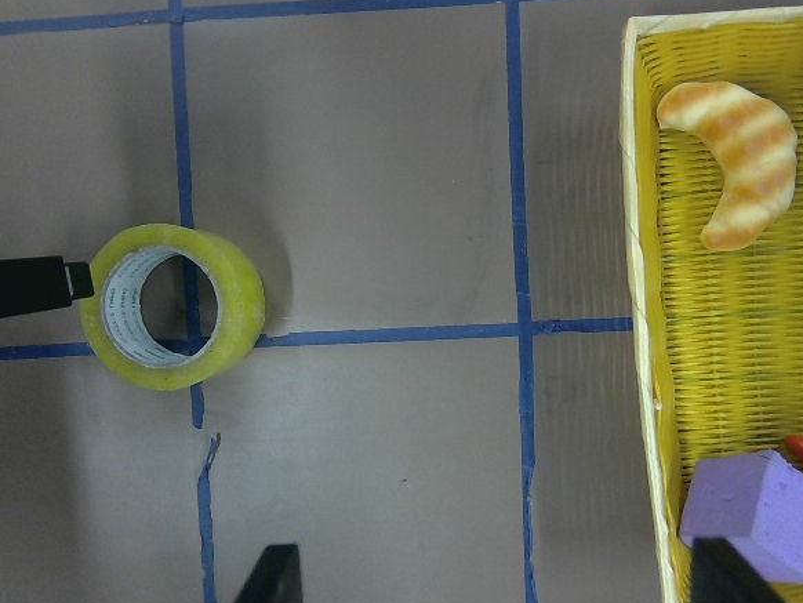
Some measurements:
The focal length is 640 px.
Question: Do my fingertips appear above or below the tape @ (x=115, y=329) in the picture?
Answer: below

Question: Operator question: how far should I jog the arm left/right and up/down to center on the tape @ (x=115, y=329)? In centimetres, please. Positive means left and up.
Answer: (23.7, 2.6)

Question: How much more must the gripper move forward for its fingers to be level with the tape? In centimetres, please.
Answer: 27.5

